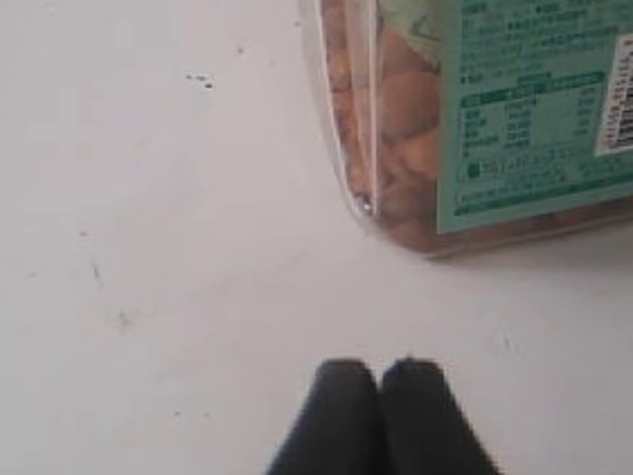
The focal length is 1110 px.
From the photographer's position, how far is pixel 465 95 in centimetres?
22.4

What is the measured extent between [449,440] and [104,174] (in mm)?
211

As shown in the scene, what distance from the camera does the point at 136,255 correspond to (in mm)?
279

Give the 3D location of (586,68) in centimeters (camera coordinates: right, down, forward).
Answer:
(5.5, -3.5, 22.4)

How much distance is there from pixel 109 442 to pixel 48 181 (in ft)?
0.265

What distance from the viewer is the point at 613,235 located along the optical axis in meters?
0.275

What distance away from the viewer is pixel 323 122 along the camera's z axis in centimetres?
30.4

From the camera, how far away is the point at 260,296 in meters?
0.269

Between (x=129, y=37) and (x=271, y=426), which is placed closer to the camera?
(x=271, y=426)

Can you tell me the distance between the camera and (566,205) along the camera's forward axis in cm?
26.1

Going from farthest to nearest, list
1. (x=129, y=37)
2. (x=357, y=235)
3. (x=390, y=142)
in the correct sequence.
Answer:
(x=129, y=37), (x=357, y=235), (x=390, y=142)

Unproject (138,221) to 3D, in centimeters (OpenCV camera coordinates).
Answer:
(-4.5, -0.4, 28.6)

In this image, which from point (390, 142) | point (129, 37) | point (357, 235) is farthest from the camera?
point (129, 37)

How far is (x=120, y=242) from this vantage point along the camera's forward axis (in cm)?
28.2

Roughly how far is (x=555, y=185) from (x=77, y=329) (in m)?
0.116

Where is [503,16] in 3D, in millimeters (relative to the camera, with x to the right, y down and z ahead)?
(36, -42, 208)

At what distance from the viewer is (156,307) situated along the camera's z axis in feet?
0.881

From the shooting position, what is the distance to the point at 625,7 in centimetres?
21.2

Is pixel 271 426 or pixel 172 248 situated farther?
pixel 172 248

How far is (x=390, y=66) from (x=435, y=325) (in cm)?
6.8

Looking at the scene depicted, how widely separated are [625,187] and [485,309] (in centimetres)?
4.4

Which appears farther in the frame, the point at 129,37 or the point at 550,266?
the point at 129,37

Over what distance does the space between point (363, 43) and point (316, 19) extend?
0.103m
